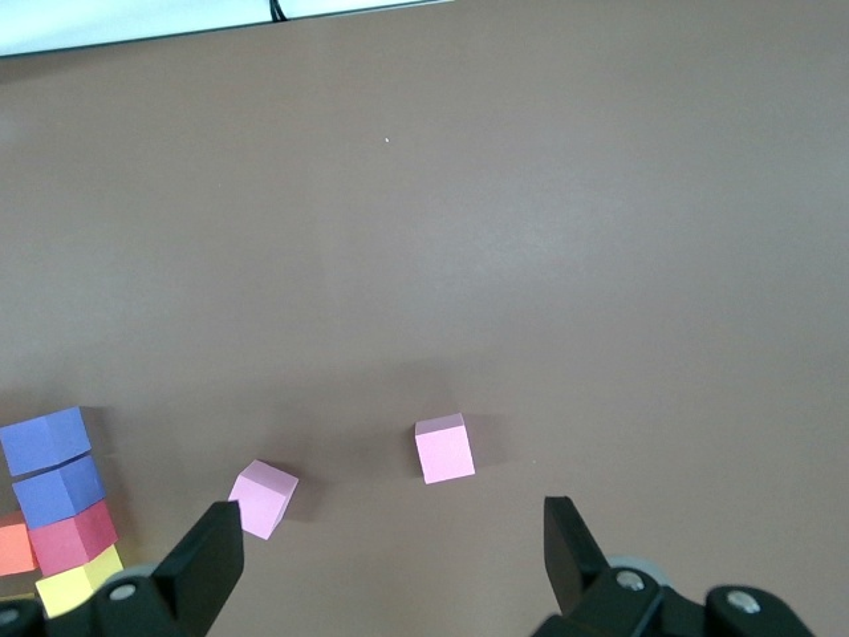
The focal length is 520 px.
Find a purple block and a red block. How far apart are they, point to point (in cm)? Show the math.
Purple block: at (263, 490), depth ≈ 61.1 cm
Red block: at (66, 544), depth ≈ 62.1 cm
Gap across the image ≈ 25.5 cm
Depth gap = 62.1 − 61.1 = 1.0 cm
Total distance = √(gap across the image² + depth gap²) = √(25.5² + 1.0²) = 25.5 cm
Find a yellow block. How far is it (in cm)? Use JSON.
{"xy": [63, 591], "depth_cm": 61.9}
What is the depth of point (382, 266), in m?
0.65
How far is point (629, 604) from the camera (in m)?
0.10
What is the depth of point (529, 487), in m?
0.67
